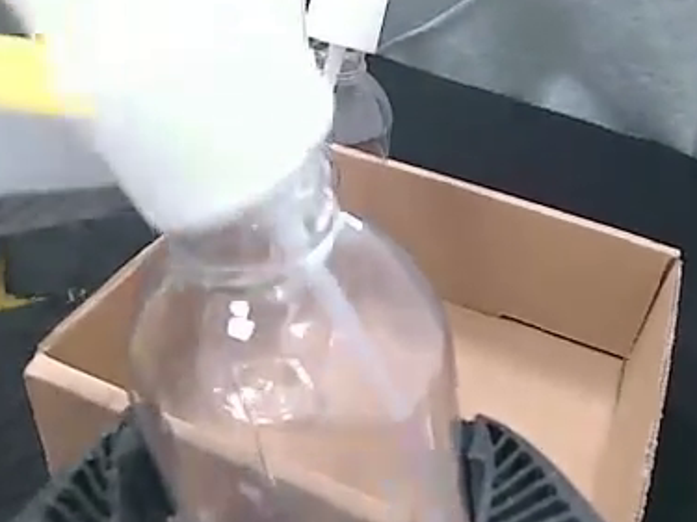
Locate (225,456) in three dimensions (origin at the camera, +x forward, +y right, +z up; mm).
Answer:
(105, -15, -25)

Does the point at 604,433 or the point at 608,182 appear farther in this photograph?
the point at 608,182

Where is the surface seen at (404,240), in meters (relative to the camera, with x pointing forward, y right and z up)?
(0.317, 0.021, 0.008)

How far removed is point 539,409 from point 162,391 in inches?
7.95

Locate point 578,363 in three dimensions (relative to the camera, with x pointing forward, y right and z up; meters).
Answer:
(0.303, 0.082, -0.037)

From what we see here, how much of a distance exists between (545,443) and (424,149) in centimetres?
17.2

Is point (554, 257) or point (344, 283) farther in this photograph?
point (554, 257)

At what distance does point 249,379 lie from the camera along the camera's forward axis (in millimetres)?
102

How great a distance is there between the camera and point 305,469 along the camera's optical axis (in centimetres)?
10.5

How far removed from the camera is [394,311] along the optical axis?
0.11m

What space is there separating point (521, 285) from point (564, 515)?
0.21 meters

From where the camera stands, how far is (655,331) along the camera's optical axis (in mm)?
272

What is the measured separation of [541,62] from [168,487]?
0.37 meters

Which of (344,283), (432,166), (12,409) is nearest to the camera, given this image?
(344,283)

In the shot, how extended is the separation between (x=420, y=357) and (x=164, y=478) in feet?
0.13

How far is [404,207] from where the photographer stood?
0.31 metres

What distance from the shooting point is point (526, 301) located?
1.013 feet

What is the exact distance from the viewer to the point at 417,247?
0.32 m

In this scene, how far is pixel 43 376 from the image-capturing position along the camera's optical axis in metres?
0.22

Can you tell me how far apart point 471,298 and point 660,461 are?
0.09 metres

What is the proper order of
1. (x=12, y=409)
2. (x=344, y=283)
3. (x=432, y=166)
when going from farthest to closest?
(x=432, y=166)
(x=12, y=409)
(x=344, y=283)

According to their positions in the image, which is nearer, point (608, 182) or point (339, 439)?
point (339, 439)

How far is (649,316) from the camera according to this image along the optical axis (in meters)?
0.29
